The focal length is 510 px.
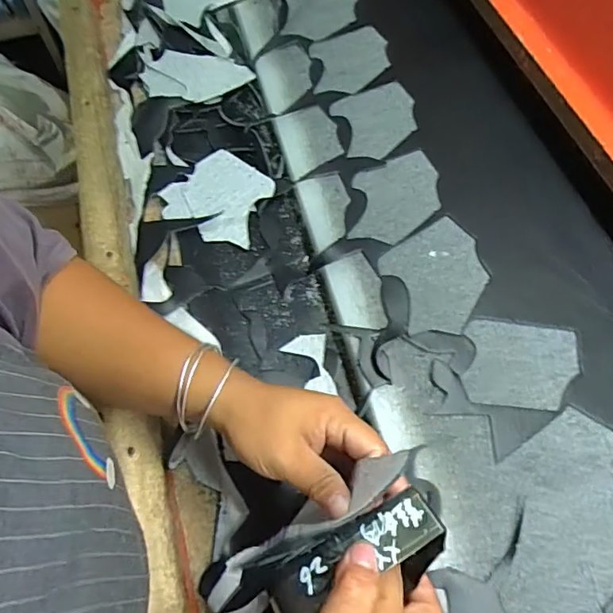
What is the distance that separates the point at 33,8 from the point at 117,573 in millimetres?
1687

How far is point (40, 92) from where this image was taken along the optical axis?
1479 mm

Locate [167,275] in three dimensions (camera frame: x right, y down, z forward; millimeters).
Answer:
(-142, -31, 525)

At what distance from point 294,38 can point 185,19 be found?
179mm

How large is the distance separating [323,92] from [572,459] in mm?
485

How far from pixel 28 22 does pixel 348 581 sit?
1741mm

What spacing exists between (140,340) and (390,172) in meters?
0.353

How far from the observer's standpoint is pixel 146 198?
22.65 inches

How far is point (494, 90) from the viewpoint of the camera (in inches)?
27.49

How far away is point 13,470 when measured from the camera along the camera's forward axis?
0.717ft

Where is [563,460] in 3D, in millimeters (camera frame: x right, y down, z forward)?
(215, 128, 429)

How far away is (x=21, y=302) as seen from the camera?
32.8 cm

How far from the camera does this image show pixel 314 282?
549 mm

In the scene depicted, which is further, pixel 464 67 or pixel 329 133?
pixel 464 67

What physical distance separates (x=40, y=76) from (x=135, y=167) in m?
1.234

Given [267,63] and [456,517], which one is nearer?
[456,517]

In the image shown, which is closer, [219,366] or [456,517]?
[219,366]

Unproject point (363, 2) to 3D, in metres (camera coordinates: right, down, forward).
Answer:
(0.081, -0.431, 0.727)

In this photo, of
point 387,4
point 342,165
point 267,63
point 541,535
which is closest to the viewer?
point 541,535

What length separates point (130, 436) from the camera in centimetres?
42.5

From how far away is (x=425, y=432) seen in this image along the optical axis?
442 mm

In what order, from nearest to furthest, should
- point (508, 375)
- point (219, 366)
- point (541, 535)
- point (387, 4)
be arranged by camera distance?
point (219, 366) < point (541, 535) < point (508, 375) < point (387, 4)

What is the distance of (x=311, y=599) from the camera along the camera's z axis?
278 mm
